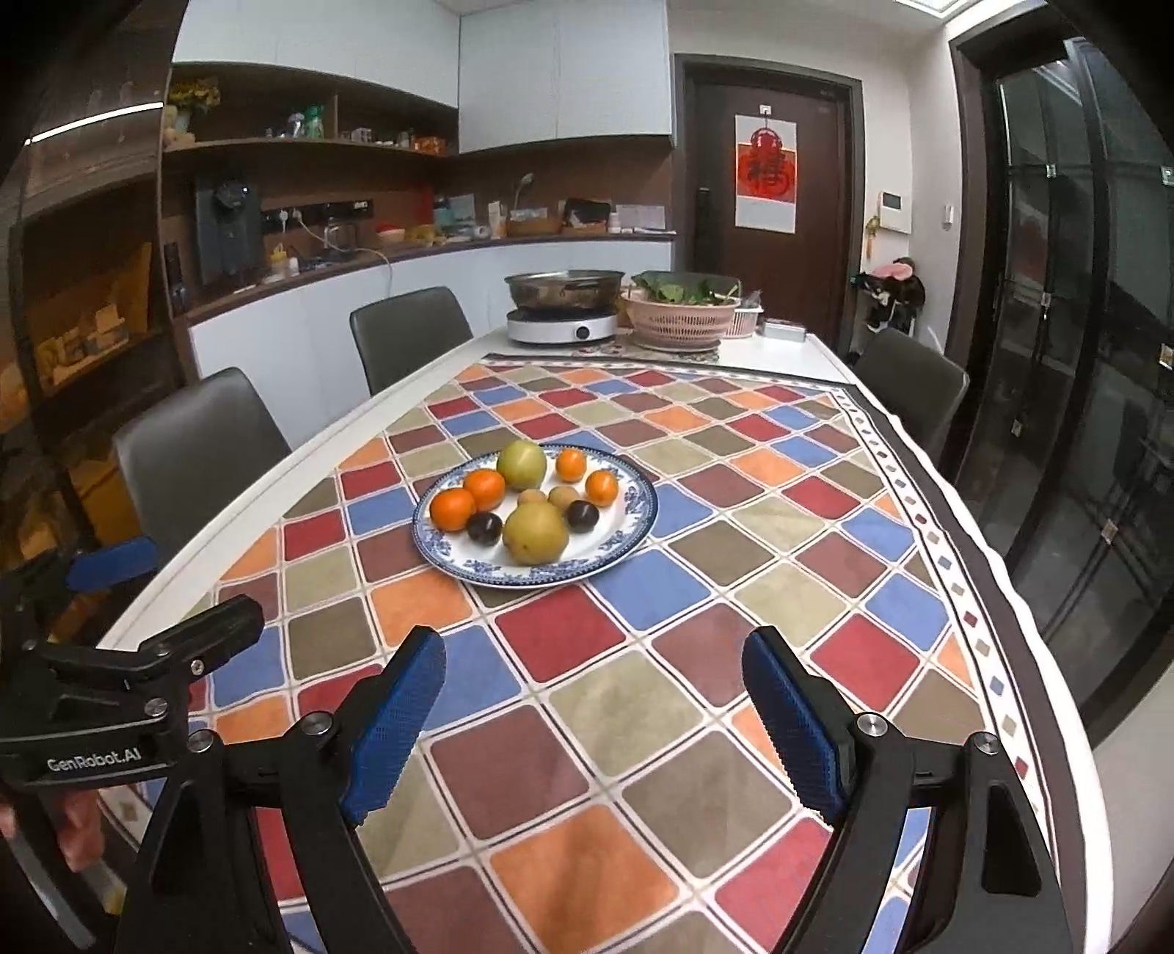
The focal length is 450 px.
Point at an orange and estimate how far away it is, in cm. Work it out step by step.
Position in the image: (450, 508)
Endpoints: (439, 528), (464, 489)
Size in the image = sqrt((464 - 439)**2 + (528 - 489)**2) = 46 px
Actual size ~ 3.9 cm
Distance = focal length * actual size / size in the image = 450 * 3.9 / 46 = 38.2 cm
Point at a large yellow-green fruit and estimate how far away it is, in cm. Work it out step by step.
Position in the image: (536, 534)
Endpoints: (502, 533), (569, 533)
Size in the image = 569 - 502 = 67 px
Actual size ~ 5.0 cm
Distance = focal length * actual size / size in the image = 450 * 5.0 / 67 = 33.6 cm
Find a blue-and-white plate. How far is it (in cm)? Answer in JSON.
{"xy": [629, 518], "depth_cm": 38.3}
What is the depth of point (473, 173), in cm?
187.5
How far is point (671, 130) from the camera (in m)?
1.42
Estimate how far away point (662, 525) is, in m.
0.39
